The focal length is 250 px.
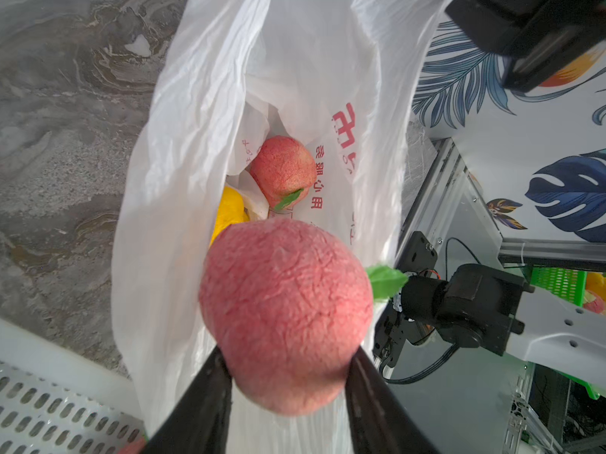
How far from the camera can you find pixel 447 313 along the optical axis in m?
0.32

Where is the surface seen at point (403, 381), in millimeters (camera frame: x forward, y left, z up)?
(404, -151, -218)

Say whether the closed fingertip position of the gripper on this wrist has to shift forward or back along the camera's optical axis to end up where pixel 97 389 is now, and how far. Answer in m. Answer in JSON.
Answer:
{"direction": "forward", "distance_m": 0.111}

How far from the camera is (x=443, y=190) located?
49.0 cm

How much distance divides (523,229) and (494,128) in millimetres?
253

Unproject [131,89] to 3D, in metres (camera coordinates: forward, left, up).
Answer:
(0.220, 0.158, 0.119)

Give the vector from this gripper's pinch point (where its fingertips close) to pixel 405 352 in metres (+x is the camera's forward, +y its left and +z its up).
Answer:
(0.316, -0.162, -0.136)

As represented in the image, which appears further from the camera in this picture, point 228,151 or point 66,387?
point 66,387

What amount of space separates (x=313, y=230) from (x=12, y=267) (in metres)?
0.24

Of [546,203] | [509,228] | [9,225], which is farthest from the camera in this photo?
[509,228]

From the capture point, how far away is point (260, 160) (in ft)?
0.81

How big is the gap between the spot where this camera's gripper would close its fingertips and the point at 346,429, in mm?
83

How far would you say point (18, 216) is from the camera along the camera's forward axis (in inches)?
7.20

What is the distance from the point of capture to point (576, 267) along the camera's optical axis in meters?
0.55

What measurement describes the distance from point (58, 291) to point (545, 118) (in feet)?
2.09

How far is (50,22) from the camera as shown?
18.9cm

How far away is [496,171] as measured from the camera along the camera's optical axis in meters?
0.51

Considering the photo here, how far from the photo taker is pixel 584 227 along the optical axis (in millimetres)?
499

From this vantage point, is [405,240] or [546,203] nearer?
[405,240]

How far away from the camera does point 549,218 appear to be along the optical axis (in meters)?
0.52

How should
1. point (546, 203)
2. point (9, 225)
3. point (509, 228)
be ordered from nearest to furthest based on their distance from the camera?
point (9, 225)
point (546, 203)
point (509, 228)

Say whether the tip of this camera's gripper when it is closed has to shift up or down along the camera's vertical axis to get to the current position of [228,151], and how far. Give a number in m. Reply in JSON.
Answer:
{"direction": "up", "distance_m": 0.078}

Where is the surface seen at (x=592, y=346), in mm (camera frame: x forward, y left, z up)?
(246, -257, -99)

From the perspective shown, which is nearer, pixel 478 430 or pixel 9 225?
pixel 9 225

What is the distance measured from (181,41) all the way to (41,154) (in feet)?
0.60

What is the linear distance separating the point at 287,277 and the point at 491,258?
2.172 feet

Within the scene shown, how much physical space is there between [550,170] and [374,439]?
1.894 feet
